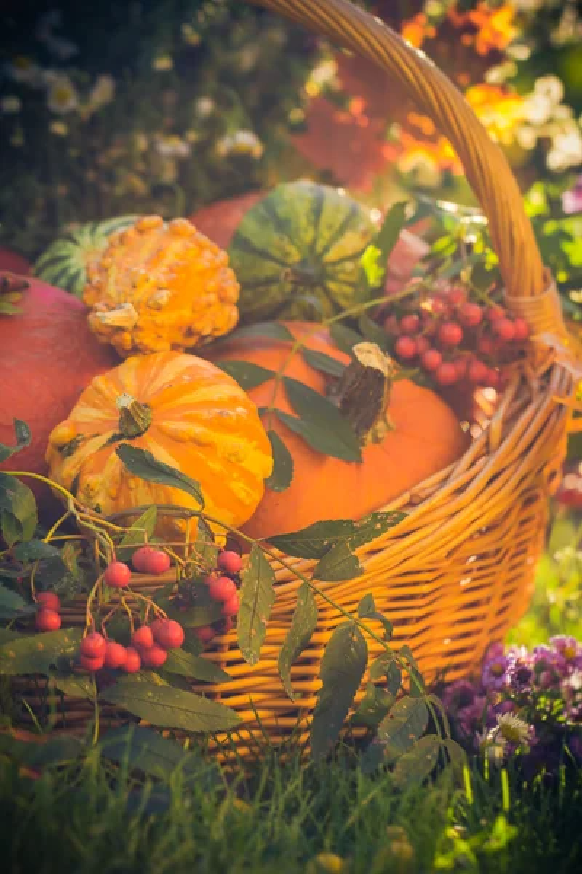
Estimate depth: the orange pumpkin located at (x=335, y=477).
Approx. 30.4 in.
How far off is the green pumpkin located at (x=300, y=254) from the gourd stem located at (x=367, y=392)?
Approx. 7.1 in.
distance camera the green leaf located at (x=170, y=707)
Approx. 26.1 in.
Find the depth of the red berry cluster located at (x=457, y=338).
Approx. 32.6 in.
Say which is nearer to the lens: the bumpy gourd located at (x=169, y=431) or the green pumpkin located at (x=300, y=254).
The bumpy gourd.
